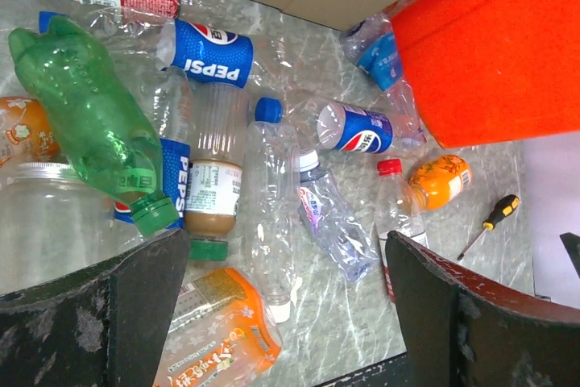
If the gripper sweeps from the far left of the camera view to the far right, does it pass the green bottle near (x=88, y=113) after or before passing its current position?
before
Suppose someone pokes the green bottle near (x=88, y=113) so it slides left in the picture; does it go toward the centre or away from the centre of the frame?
away from the centre
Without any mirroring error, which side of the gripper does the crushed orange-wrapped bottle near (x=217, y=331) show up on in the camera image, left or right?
left
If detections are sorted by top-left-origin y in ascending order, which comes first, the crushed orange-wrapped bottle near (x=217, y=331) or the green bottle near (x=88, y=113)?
the green bottle
